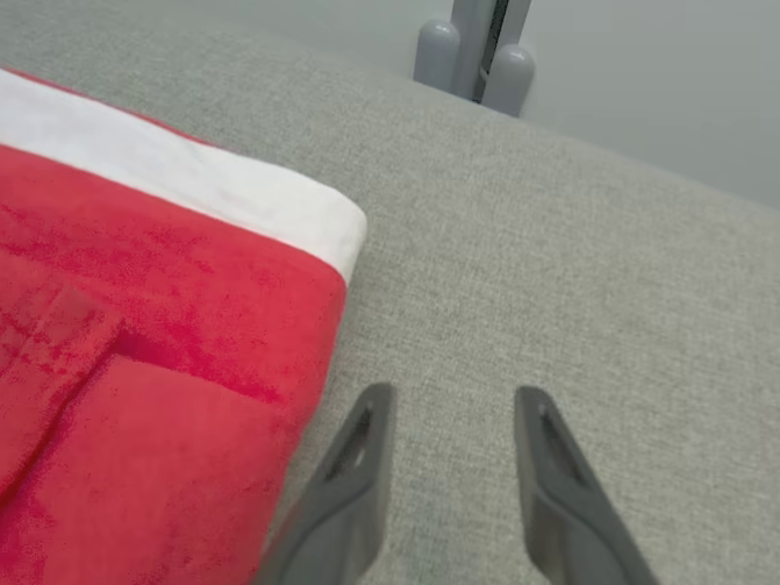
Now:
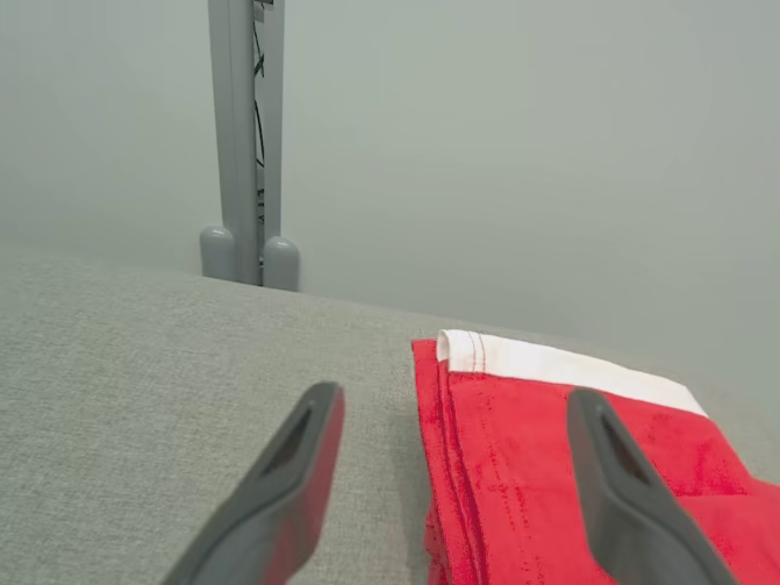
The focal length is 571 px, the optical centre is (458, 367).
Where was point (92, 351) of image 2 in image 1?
[401, 214]
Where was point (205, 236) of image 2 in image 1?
[426, 31]
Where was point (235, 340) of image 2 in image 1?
[565, 220]
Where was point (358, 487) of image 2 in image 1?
[761, 486]
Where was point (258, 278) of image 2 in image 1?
[477, 91]
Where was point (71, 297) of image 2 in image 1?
[355, 120]
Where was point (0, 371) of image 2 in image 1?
hidden
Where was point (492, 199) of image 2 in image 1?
out of view
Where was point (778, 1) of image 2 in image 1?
out of view
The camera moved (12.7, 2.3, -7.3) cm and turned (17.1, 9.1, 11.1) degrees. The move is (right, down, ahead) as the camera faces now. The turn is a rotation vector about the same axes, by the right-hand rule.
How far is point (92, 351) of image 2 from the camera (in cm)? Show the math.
In image 1: (401, 214)
Lens distortion: small
With the camera's turn undone = (401, 214) rotated by (-17.1, -9.1, -11.1) degrees = (298, 408)
Parallax in x = 298 - 92 = 206 px
Pixels from centre = 298 - 458 = -160 px
Depth = (focal length · move right - pixels from centre · move ahead) / parallax = (571 · 12.7 - (-160) · (-7.3)) / 206 = (7251.7 - 1168) / 206 = 6083.7 / 206 = 29.5 cm
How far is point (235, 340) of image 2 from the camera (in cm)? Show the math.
In image 1: (565, 220)
Lens distortion: small
With the camera's turn undone = (565, 220) rotated by (-17.1, -9.1, -11.1) degrees = (458, 385)
Parallax in x = 458 - 235 = 223 px
Pixels from centre = 458 - 458 = 0 px
Depth = (focal length · move right - pixels from centre · move ahead) / parallax = (571 · 12.7 - 0 · (-7.3)) / 223 = (7251.7 - 0) / 223 = 7251.7 / 223 = 32.5 cm
